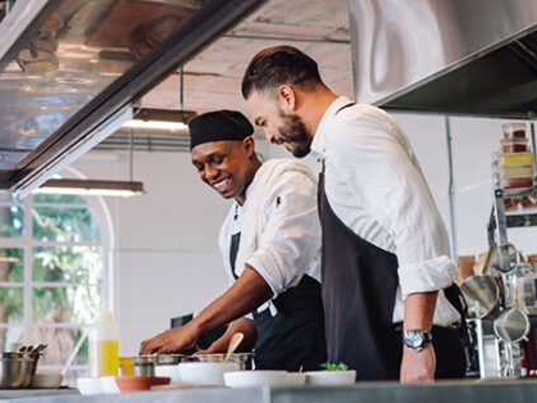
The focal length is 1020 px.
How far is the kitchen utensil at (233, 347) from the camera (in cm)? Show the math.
Opposite edges: (242, 333), (225, 359)
Physical size ≈ 6.2 cm
Apparent size = √((242 − 225)² + (359 − 333)²) = 31 px
Distance from the camera = focal length × physical size ÷ apparent size = 1020 × 6.2 ÷ 31 = 204.0 cm
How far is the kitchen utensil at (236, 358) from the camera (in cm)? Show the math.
Opposite edges: (186, 361), (253, 359)
Physical size ≈ 11.3 cm
Apparent size = √((253 − 186)² + (361 − 359)²) = 67 px
Distance from the camera = focal length × physical size ÷ apparent size = 1020 × 11.3 ÷ 67 = 172.0 cm
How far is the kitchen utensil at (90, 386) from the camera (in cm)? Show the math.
Opposite edges: (76, 386), (100, 386)
Physical size ≈ 4.5 cm
Apparent size = 100 − 76 = 24 px
Distance from the camera = focal length × physical size ÷ apparent size = 1020 × 4.5 ÷ 24 = 191.2 cm
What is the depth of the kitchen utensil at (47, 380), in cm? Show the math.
Opposite edges: (33, 379), (63, 379)
Physical size ≈ 8.6 cm
Apparent size = 63 − 33 = 30 px
Distance from the camera = focal length × physical size ÷ apparent size = 1020 × 8.6 ÷ 30 = 292.4 cm
